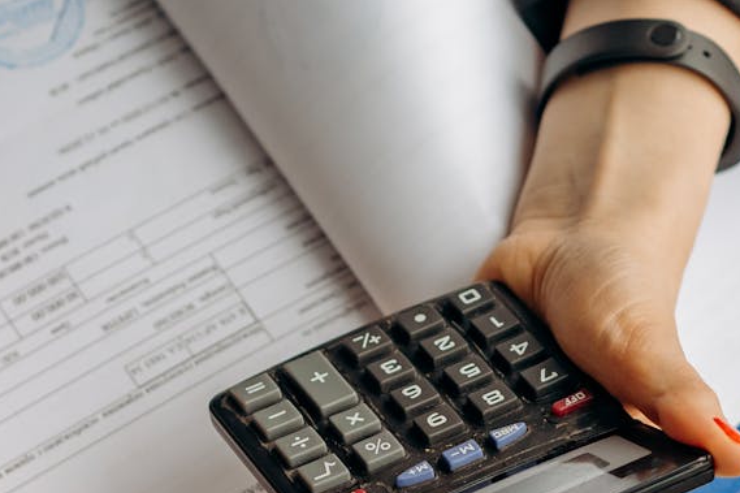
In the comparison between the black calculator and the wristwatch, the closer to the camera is the black calculator.
